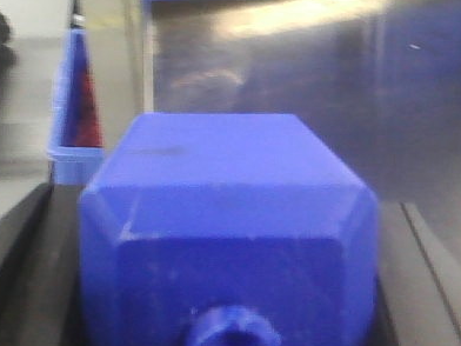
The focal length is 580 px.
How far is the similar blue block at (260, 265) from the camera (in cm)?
8.3
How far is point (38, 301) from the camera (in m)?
0.084
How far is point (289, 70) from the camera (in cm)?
52.9
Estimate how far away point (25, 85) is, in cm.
182.0
